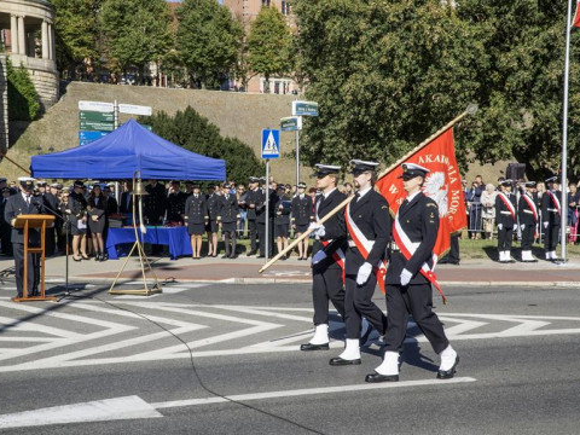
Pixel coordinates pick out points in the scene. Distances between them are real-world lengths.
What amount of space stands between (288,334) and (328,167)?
2.49 m

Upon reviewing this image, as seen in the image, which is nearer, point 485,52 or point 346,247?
point 346,247

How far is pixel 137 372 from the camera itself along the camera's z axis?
25.8ft

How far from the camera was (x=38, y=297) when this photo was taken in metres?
13.1

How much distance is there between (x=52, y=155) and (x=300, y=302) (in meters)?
9.32

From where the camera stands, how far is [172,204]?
74.6ft

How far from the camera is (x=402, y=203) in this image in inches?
307

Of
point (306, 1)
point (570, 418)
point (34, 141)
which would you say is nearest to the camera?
point (570, 418)

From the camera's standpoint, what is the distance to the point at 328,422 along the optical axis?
6.03 meters

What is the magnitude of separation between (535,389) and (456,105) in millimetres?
25478

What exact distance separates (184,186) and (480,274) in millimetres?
33418

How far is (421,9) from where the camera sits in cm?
3102

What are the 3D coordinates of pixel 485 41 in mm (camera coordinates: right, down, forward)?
(8148, -7343, 31988)

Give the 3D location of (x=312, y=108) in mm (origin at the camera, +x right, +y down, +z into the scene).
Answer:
(592, -2890, 20398)

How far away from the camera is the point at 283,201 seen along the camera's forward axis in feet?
70.0

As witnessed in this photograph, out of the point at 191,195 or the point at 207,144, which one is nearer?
the point at 191,195

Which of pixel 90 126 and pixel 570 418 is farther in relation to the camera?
pixel 90 126

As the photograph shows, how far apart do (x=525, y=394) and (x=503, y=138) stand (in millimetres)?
25281

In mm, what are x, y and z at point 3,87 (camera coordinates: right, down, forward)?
(-25459, -11533, 69482)

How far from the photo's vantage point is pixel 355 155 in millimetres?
36508

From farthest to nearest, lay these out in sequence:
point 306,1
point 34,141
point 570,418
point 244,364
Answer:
point 34,141, point 306,1, point 244,364, point 570,418

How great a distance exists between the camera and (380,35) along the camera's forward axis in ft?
107

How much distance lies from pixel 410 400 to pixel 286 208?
14.6m
